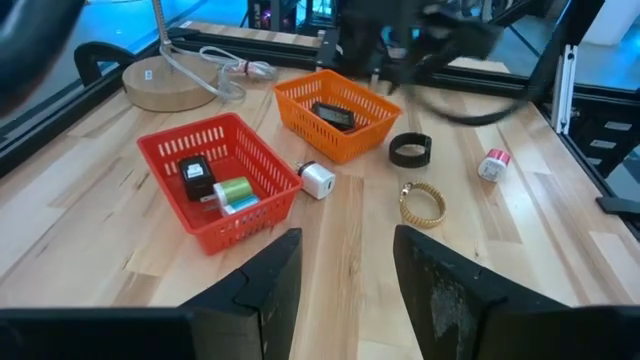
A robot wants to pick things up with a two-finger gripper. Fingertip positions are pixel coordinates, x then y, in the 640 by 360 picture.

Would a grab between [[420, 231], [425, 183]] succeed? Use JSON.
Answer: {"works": true}

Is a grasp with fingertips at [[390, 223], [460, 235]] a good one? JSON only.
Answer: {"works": false, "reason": "slips"}

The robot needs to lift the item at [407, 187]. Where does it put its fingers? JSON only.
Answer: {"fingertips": [[390, 192], [454, 218]]}

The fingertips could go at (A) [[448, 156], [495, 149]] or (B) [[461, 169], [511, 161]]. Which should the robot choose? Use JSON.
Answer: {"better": "B", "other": "misses"}

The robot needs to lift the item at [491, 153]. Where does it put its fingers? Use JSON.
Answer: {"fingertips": [[474, 161], [509, 177]]}

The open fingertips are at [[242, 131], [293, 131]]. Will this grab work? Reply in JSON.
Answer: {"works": false, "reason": "finger_hits_object"}

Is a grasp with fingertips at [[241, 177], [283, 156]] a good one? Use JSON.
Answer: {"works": true}

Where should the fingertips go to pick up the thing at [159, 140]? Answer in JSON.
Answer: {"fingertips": [[243, 179], [303, 176]]}

